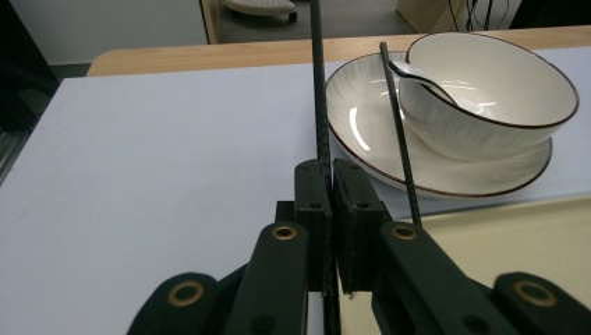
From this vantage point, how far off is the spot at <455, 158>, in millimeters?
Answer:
~230 millimeters
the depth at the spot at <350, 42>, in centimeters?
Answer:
~42.2 centimeters
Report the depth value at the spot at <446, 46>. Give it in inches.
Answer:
~9.7 inches
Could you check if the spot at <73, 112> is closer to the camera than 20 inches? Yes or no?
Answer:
Yes
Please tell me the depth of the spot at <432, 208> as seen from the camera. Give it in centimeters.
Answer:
~21.8 centimeters
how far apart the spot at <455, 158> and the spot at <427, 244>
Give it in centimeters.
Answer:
~19.2 centimeters
